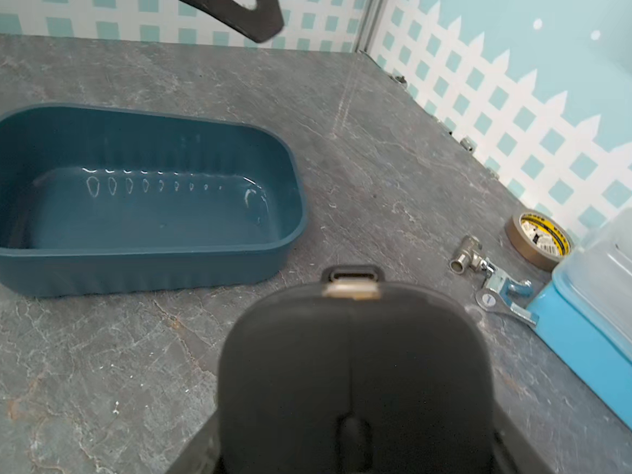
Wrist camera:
Which object, the spot at (342, 200) or the black mouse @ (357, 376), has more distance to the camera? Answer: spot at (342, 200)
Estimate the camera's range to the spot at (326, 105). Report lengths in m. Round it. Number only. Answer: 0.62
Estimate the distance from the camera to the spot at (351, 289). Report lengths in m. Round it. Number only. Answer: 0.08
